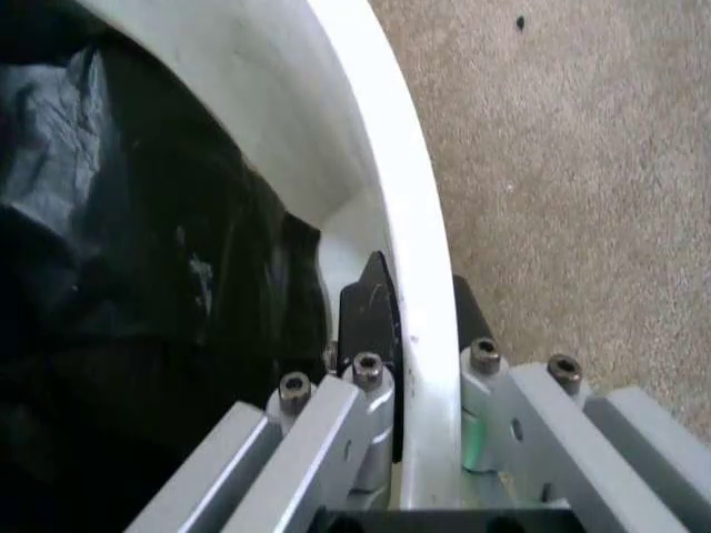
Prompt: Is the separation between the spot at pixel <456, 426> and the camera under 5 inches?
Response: Yes.

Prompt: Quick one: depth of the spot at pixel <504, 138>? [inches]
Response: Its depth is about 13.7 inches.

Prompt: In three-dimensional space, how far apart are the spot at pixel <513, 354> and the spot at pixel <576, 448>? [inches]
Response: I'd say 10.8 inches.

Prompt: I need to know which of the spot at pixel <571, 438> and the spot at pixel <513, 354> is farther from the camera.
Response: The spot at pixel <513, 354>, it's more distant.

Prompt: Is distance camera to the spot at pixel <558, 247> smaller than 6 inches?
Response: No.

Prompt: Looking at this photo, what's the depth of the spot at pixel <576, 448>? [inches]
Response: The camera is 2.5 inches from the spot at pixel <576, 448>.

